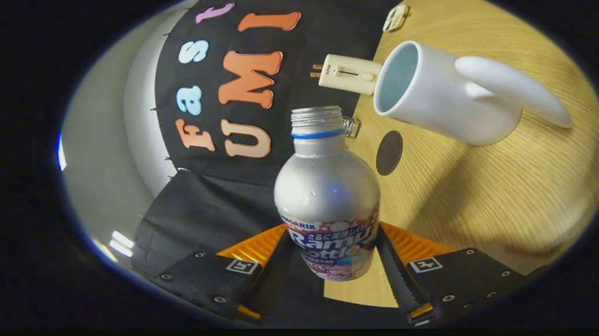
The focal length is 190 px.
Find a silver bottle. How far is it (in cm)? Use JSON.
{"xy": [327, 188], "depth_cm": 9.5}
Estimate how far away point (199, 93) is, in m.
0.819
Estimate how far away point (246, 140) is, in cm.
106.3
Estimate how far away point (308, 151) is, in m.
0.101
